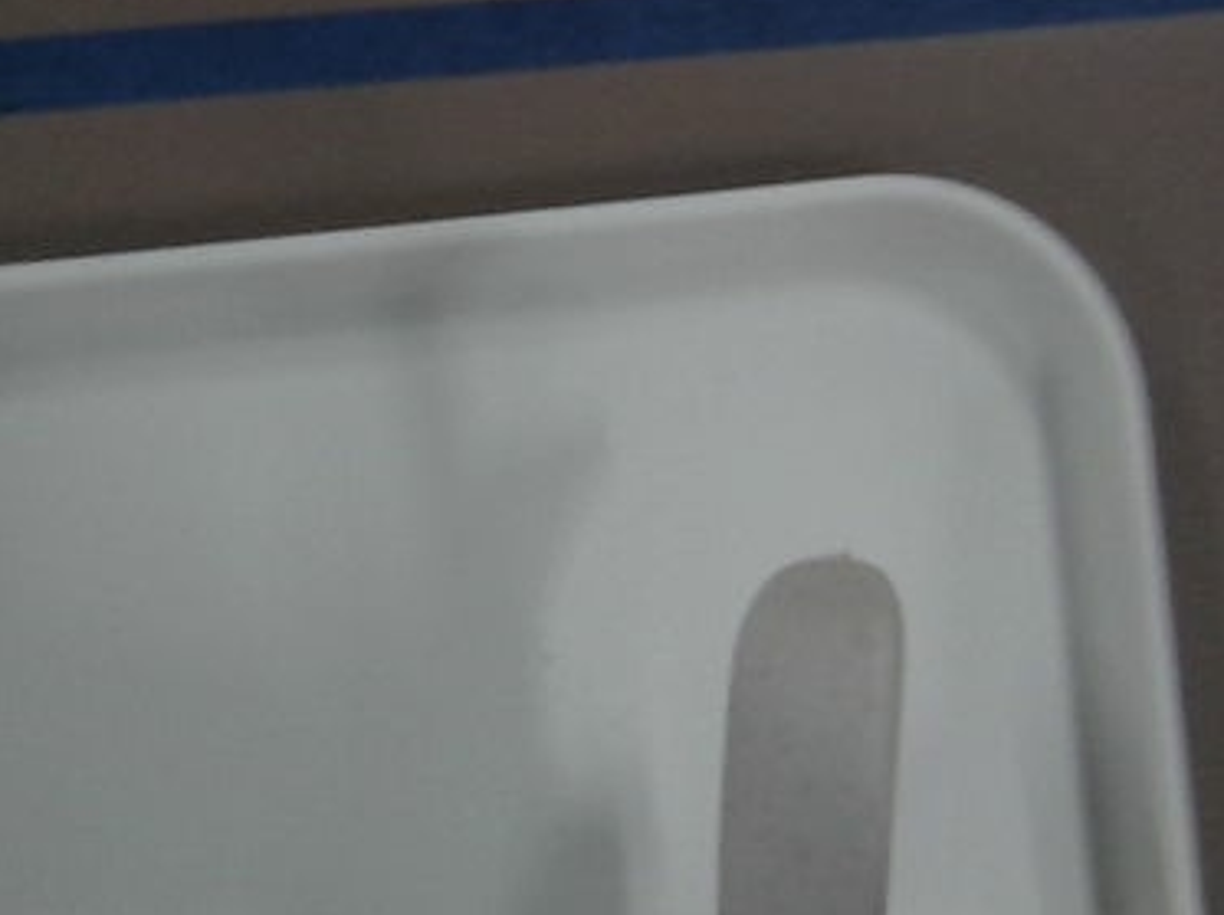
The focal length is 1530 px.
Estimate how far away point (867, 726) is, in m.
0.110
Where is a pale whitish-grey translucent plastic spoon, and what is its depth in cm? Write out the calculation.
Pixel: (822, 641)
Edges: (722, 839), (886, 851)
Span in the image = √((886 − 722)² + (851 − 839)²) = 164 px
Real span ≈ 1.2 cm
Depth = focal length × real span / span in the image = 1530 × 1.2 / 164 = 11.2 cm
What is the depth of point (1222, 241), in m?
0.213
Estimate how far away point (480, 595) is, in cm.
19.5
